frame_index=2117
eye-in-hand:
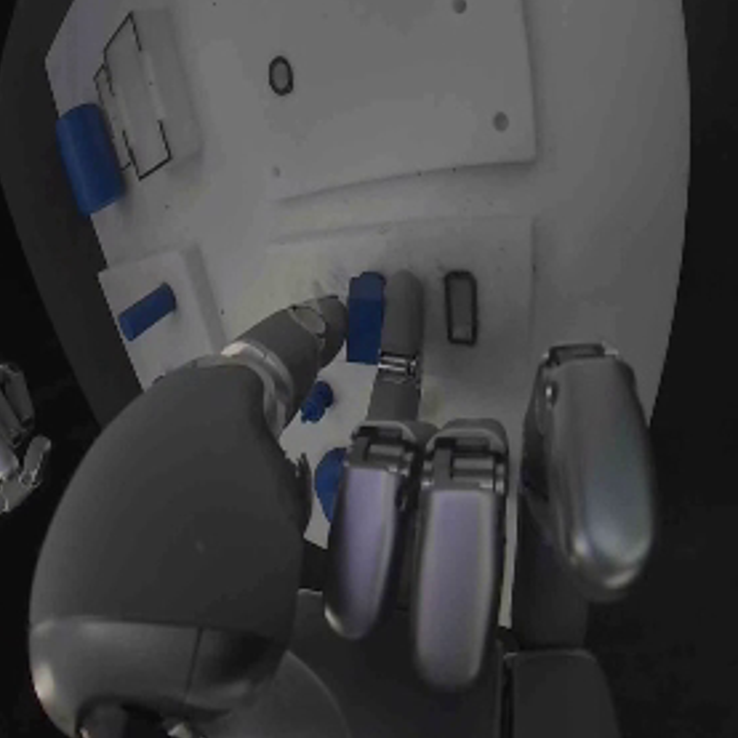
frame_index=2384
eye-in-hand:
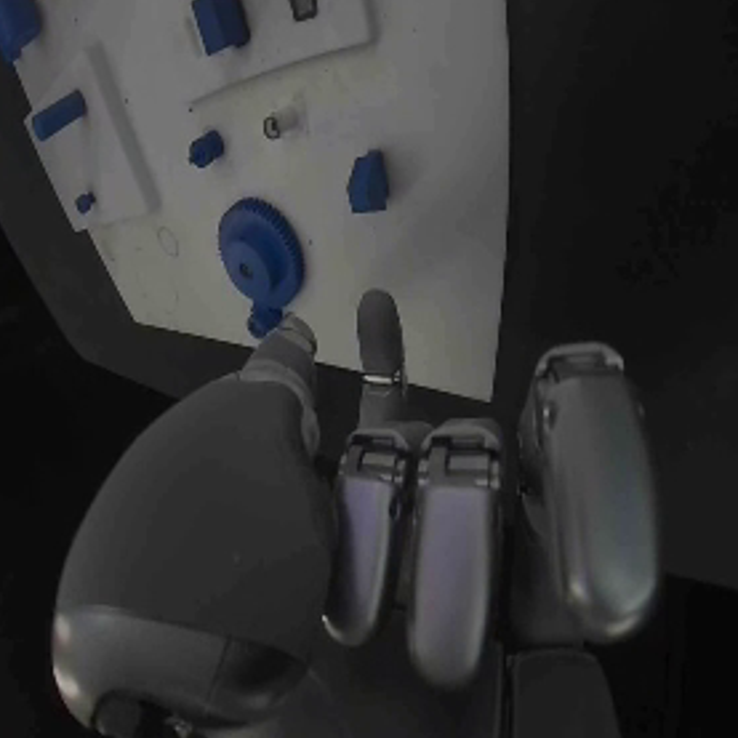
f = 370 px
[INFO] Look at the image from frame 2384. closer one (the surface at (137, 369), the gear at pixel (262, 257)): The gear at pixel (262, 257).
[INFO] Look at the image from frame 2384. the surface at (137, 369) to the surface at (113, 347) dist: 2 inches.
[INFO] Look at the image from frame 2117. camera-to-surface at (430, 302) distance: 5 inches.
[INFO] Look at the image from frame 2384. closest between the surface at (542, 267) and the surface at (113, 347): The surface at (542, 267).
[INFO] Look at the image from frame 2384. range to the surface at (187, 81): 6 inches.
